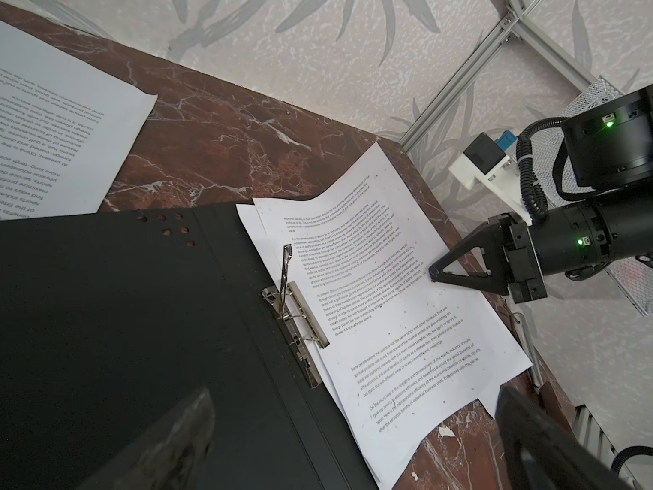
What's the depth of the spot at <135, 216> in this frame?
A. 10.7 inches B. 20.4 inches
A
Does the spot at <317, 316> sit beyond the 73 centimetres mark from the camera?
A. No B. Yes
A
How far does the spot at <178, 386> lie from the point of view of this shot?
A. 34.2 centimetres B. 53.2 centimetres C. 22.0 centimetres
C
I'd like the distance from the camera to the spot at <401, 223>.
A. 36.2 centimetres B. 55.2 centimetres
A
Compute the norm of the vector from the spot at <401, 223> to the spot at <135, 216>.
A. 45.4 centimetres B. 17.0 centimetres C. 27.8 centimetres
C
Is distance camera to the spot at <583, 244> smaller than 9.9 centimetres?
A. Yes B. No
B
